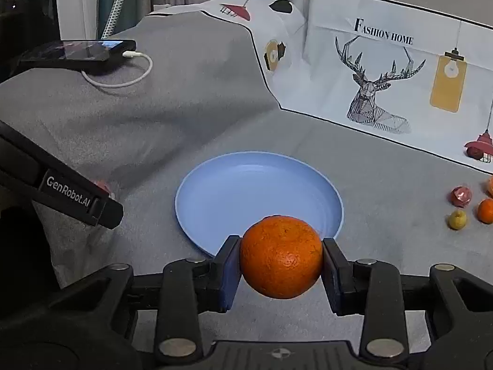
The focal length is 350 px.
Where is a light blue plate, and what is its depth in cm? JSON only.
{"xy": [229, 193], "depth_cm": 44.9}
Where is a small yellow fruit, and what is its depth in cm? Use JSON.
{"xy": [456, 220], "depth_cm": 43.0}
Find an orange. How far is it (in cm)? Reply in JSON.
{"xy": [281, 250], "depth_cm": 12.3}
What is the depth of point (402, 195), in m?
0.490
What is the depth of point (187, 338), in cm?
6.0
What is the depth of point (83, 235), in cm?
31.5
